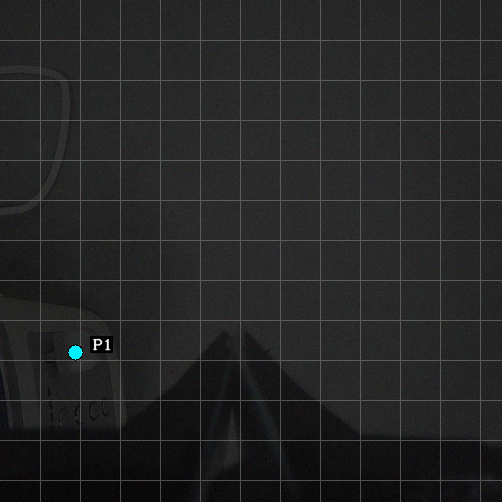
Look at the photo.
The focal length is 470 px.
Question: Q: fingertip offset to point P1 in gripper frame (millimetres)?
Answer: 109 to the left, 103 down, 149 forward

